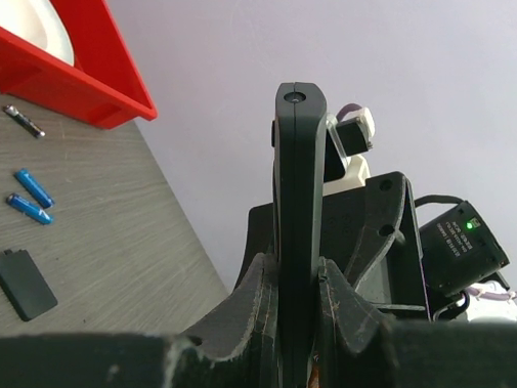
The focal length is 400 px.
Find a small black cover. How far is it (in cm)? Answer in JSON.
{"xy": [15, 271], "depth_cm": 32.5}
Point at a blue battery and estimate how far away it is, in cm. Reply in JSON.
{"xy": [23, 174], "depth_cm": 38.1}
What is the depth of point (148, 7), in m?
0.724
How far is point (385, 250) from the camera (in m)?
0.196
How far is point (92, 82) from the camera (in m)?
0.449
